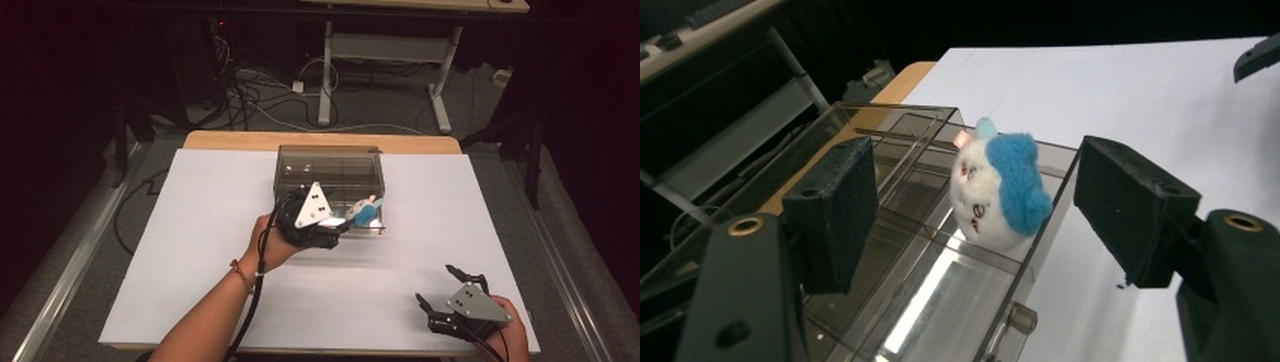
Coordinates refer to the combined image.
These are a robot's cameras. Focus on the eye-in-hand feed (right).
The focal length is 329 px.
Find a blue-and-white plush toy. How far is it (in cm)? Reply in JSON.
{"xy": [998, 191], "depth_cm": 16.2}
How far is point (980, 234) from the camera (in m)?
0.17
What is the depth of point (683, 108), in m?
1.17
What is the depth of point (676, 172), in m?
1.21
